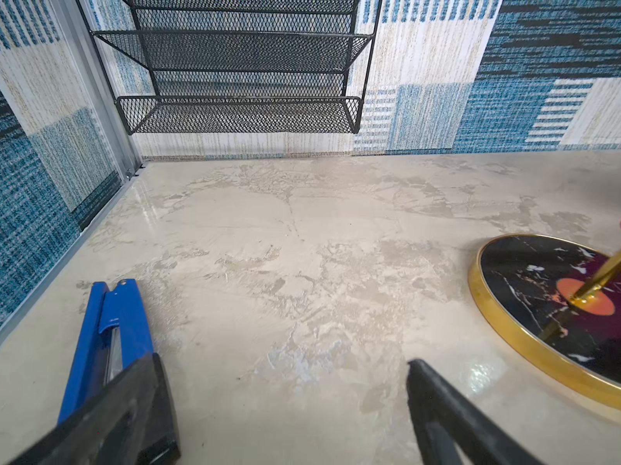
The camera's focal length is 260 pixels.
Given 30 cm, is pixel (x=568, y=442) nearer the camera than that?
Yes
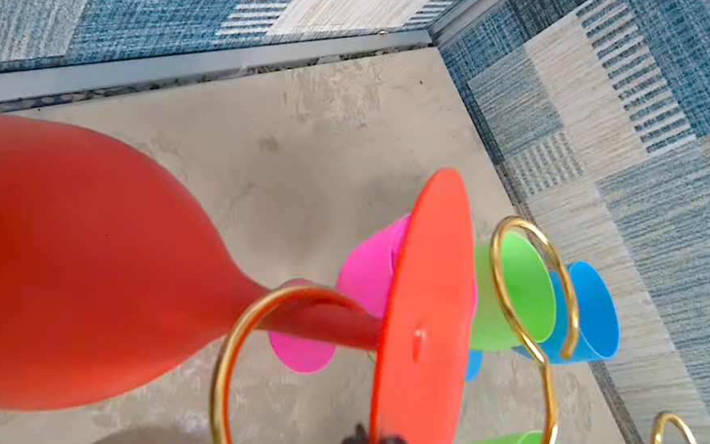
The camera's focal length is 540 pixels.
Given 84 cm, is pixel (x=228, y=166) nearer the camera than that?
Yes
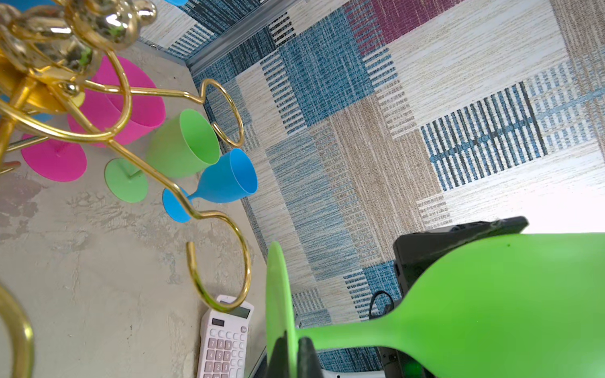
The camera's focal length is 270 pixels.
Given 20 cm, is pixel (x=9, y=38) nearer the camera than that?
Yes
